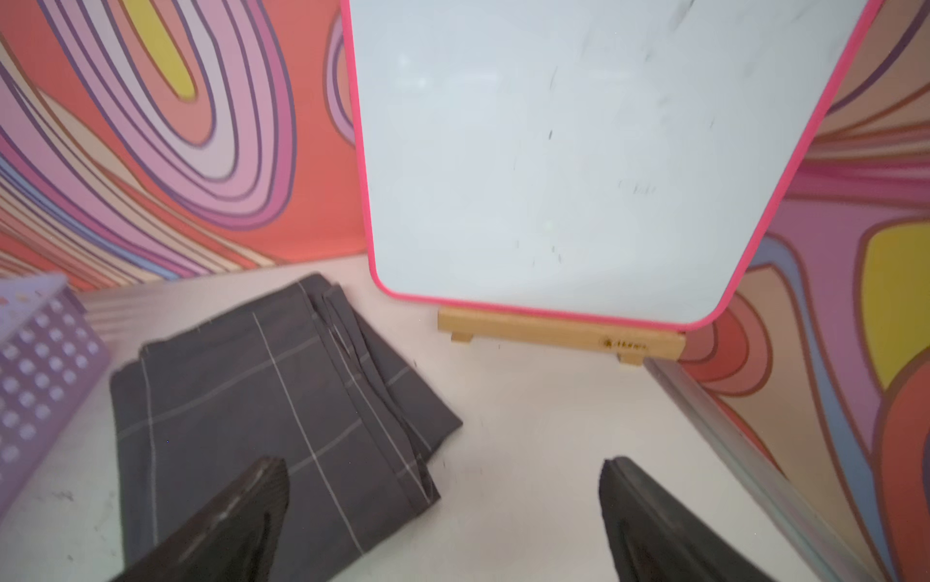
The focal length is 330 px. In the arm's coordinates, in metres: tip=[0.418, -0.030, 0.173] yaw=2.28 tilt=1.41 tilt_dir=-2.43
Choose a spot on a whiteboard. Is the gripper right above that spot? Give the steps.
Whiteboard: at (553, 150)
Where the gripper would land: below the image
Offset right in the image: about 0.068 m
Offset up in the image: about 0.183 m
Image right, in the arm's axes = (cos(yaw), sin(yaw)) = (cos(2.28), sin(2.28)) = (-0.651, 0.759)
Image up, in the arm's axes = (-sin(yaw), cos(yaw)) = (-0.759, -0.651)
Move = offset right * image right + offset up * image up = 0.068 * (-0.651, 0.759) + 0.183 * (-0.759, -0.651) = (-0.183, -0.068) m
Goal = tip + move = (0.418, -0.030) + (-0.183, -0.068) = (0.235, -0.098) m
Distance to move = sqrt((-0.183)^2 + (-0.068)^2) = 0.195 m
Lined up (within 0.02 m)? 0.195 >= 0.02, so no
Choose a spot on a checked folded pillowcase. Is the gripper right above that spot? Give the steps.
Checked folded pillowcase: at (252, 404)
Where the gripper would land: below the image
Offset right in the image: about -0.166 m
Offset up in the image: about 0.116 m
Image right, in the arm's axes = (cos(yaw), sin(yaw)) = (cos(2.28), sin(2.28)) = (-0.651, 0.759)
Image up, in the arm's axes = (-sin(yaw), cos(yaw)) = (-0.759, -0.651)
Move = offset right * image right + offset up * image up = -0.166 * (-0.651, 0.759) + 0.116 * (-0.759, -0.651) = (0.020, -0.202) m
Goal = tip + move = (0.418, -0.030) + (0.020, -0.202) = (0.438, -0.232) m
Distance to move = sqrt(0.020^2 + (-0.202)^2) = 0.203 m
Lined up (within 0.02 m)? 0.203 >= 0.02, so no
